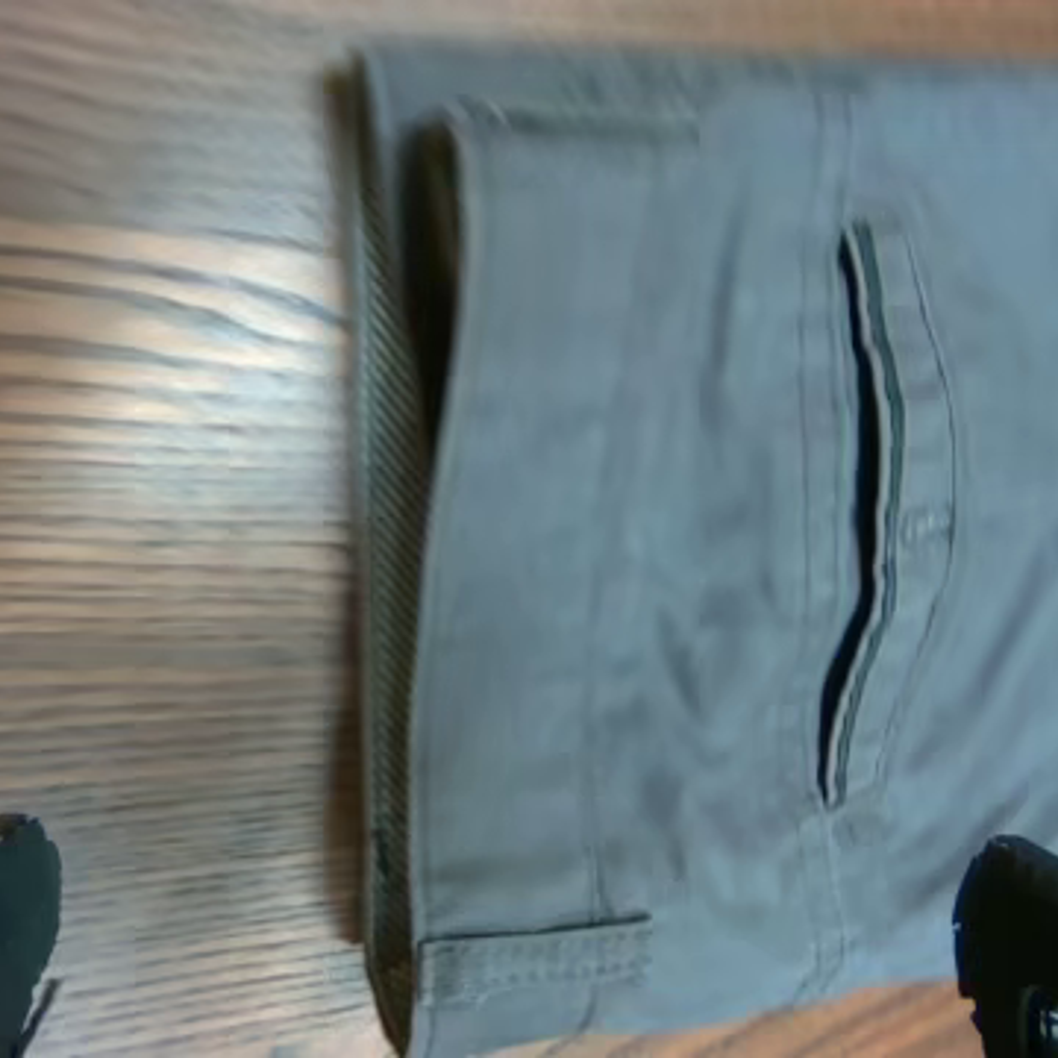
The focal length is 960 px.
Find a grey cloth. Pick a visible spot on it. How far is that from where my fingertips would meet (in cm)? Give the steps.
Where the fingertips would meet: pixel (505, 870), depth ≈ 9.5 cm
Grey cloth: pixel (906, 459), depth ≈ 20.1 cm
Ahead = object depth − fingertip depth = 20.1 − 9.5 = 10.6 cm
Right of the fingertips ≈ 8.4 cm
Down from the fingertips ≈ -4.9 cm
Total distance = √(ahead² + right² + down²) = √(10.6² + 8.4² + (-4.9)²) = 14.4 cm
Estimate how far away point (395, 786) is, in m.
0.177
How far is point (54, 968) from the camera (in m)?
0.178
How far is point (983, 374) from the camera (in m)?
0.215
